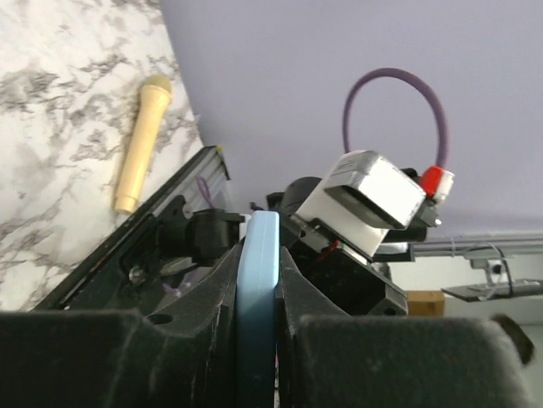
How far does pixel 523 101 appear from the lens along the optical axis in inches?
23.99

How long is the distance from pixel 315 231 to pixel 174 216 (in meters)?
0.449

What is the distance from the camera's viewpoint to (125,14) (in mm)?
546

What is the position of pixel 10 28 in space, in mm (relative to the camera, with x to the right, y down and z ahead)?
(-275, -185, 370)

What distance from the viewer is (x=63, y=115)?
1.394ft

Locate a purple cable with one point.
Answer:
(394, 75)

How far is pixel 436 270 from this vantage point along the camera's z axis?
2.687m

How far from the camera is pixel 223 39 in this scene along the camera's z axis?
68.4 centimetres

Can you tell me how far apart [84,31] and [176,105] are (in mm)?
222

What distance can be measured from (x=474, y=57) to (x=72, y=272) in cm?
70.1

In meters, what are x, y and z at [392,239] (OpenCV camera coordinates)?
(0.099, 0.029, 0.285)

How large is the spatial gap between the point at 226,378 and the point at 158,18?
0.693 meters

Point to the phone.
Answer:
[258,305]

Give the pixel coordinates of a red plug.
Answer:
(436, 181)

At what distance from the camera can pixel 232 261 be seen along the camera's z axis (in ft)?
0.401

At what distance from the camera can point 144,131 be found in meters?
0.528

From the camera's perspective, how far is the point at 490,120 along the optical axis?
64.2cm

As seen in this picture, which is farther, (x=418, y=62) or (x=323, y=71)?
(x=323, y=71)

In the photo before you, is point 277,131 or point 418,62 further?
point 277,131
